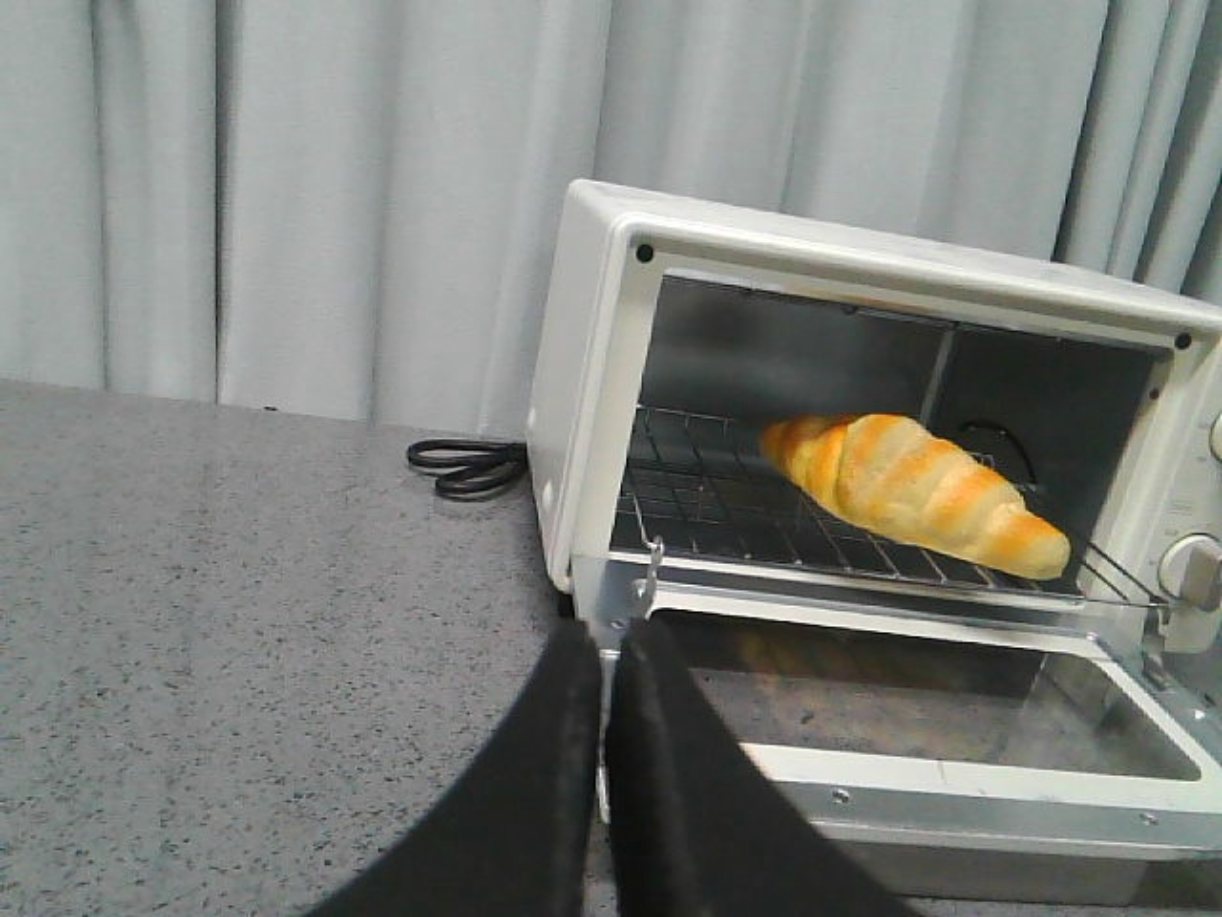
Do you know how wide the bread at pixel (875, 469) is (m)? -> I'd say 0.053 m.
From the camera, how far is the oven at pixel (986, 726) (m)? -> Looks like 0.444 m.
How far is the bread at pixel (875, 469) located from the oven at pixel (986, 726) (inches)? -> Around 5.2 in.
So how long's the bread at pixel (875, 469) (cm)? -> around 15.2 cm
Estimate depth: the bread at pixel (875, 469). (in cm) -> That's 44.2 cm.
